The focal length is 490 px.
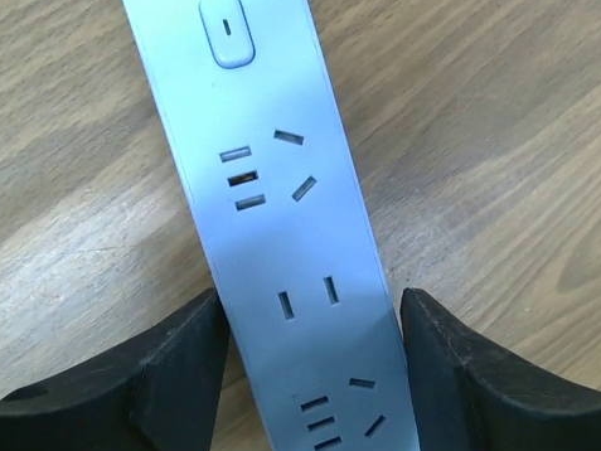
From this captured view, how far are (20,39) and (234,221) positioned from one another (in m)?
0.08

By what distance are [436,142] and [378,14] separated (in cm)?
4.5

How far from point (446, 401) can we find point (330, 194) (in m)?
0.06

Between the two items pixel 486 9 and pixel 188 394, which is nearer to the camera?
pixel 188 394

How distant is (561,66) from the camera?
167 mm

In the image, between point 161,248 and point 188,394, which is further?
point 161,248

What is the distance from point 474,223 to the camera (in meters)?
0.17

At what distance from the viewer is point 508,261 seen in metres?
0.17

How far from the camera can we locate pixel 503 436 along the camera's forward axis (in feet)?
0.19

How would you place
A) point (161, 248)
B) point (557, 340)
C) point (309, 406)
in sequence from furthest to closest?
point (557, 340), point (161, 248), point (309, 406)

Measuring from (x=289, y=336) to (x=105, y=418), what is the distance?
62mm

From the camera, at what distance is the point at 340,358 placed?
0.13 m

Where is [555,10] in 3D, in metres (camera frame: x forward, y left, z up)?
(0.165, -0.088, 0.074)

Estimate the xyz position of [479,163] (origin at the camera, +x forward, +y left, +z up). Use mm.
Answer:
(164, -61, 21)

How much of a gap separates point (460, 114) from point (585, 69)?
0.167 ft

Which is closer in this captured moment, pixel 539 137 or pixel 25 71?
pixel 25 71

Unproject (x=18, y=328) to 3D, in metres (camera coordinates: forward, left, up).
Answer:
(0.147, 0.082, -0.030)

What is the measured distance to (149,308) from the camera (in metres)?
0.15

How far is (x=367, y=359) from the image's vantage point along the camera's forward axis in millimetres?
131

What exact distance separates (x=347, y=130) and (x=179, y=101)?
57 mm

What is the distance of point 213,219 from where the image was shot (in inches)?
4.88

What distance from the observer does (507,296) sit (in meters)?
0.17

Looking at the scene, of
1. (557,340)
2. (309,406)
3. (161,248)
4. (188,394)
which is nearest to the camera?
(188,394)
